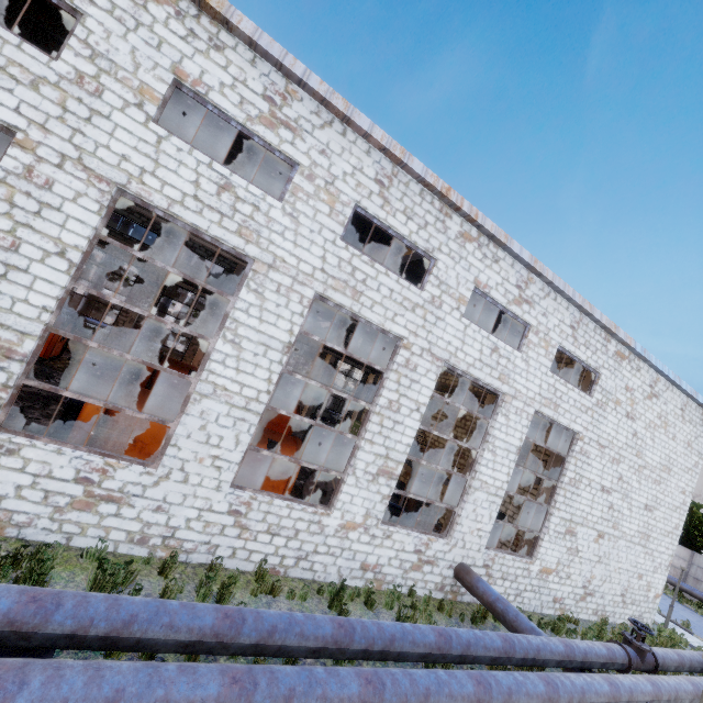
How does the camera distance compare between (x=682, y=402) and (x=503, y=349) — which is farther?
(x=682, y=402)

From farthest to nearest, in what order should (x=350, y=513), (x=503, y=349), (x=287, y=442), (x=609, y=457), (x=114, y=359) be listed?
(x=114, y=359), (x=609, y=457), (x=287, y=442), (x=503, y=349), (x=350, y=513)

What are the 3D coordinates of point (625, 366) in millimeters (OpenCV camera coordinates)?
(11348, 614, 14555)

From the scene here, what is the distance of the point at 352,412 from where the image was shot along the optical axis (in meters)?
30.0

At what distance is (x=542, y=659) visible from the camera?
8172mm

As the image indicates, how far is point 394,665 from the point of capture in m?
7.55

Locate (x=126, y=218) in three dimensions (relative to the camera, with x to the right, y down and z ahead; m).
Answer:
(-14.23, -8.45, 22.27)

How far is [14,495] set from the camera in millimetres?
6609

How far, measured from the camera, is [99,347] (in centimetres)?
709

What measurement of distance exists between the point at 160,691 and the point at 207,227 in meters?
7.49

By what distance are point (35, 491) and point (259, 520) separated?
448 centimetres

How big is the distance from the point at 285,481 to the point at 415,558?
4.75 meters

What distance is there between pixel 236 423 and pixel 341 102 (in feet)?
26.1

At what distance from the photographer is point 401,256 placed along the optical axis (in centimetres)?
1369

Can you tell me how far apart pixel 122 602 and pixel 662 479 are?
70.6 ft

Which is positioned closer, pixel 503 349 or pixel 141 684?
pixel 141 684

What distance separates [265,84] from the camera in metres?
7.85

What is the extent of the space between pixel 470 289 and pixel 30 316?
10.6m

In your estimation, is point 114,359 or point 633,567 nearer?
point 633,567

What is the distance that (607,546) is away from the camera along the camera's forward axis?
595 inches

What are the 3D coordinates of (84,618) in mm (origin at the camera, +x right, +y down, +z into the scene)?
(-3302, 3302, 4340)

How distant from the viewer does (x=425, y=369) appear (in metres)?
10.3

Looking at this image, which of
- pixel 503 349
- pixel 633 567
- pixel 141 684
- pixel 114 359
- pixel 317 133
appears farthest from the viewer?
pixel 114 359
